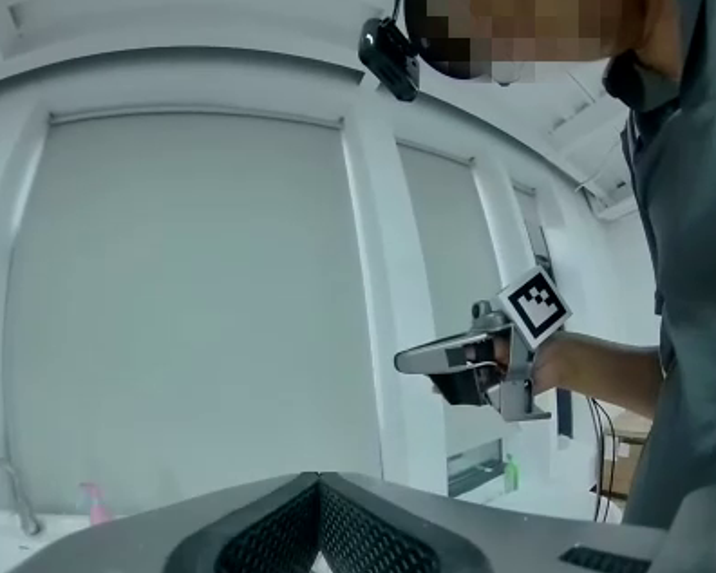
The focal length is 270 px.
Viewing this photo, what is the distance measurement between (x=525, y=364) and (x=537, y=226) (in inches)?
101.94

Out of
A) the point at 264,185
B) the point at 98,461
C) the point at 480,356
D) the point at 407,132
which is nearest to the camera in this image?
the point at 480,356

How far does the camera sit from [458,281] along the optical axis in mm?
1556

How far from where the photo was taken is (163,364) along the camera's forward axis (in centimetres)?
78.6

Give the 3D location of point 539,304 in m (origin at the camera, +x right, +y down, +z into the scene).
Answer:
(0.187, 0.012, 0.264)

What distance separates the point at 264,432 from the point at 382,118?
5.468 ft

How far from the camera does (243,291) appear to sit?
1000 millimetres

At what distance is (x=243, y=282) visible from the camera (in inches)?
39.84

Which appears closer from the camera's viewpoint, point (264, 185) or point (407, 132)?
point (264, 185)

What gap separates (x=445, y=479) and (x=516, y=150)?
2.352m

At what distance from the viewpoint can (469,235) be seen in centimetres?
172.2

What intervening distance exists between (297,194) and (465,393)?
3.826ft

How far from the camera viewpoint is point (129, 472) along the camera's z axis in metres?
0.599

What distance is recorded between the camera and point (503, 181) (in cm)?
181.1

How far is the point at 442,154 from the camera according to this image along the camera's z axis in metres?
1.869

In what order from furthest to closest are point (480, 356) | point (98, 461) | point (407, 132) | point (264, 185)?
point (407, 132) > point (264, 185) > point (98, 461) > point (480, 356)

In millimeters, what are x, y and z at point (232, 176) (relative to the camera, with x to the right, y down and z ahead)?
(-543, -518, 1138)

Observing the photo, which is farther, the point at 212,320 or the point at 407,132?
the point at 407,132

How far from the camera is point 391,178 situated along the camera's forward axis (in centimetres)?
132.6

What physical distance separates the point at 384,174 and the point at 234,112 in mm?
821

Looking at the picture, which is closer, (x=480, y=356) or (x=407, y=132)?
(x=480, y=356)

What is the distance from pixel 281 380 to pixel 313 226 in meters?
0.690

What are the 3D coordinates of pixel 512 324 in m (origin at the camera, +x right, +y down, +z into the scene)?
(0.158, 0.034, 0.265)
